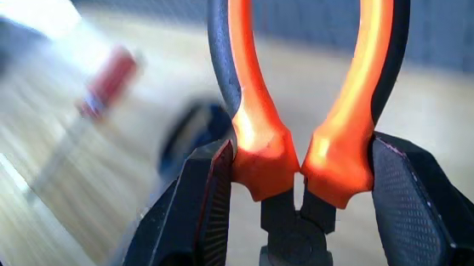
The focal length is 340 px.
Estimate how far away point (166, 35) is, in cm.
42.1
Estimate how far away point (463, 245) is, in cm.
5.8
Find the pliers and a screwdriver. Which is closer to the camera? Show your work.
Pliers: pixel (295, 261), depth ~ 9.2 cm
Screwdriver: pixel (108, 85), depth ~ 40.1 cm
Comparison: 9.2 < 40.1
Answer: pliers
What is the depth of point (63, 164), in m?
0.363
